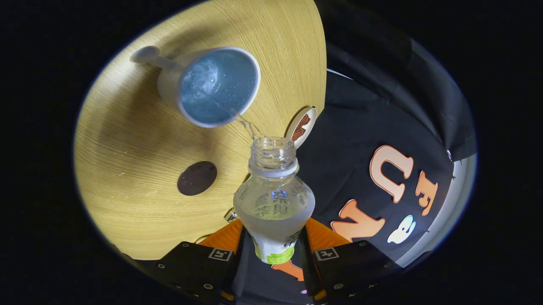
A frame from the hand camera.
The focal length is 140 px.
(1) Determine whether the dark round coaster at (196, 178) is located at a distance greater than 180 millimetres from the camera. Write 1 for yes and 0 for no.
Solution: 1
(2) Determine whether point (331, 165) is located at a distance greater than 400 millimetres from the camera. Write 1 for yes and 0 for no.
Solution: 1
(3) Determine whether point (368, 145) is located at a distance greater than 900 millimetres from the camera. Write 1 for yes and 0 for no.
Solution: 0
(4) Determine whether point (345, 164) is located at a distance greater than 1000 millimetres from the camera. Write 1 for yes and 0 for no.
Solution: 0
(5) Determine whether point (348, 87) is located at a distance greater than 300 millimetres from the camera. Write 1 for yes and 0 for no.
Solution: 1
(6) Determine whether point (188, 152) is located at a distance greater than 500 millimetres from the camera. Write 1 for yes and 0 for no.
Solution: 0
(7) Quick one: depth of point (298, 223)?
Solution: 88 millimetres
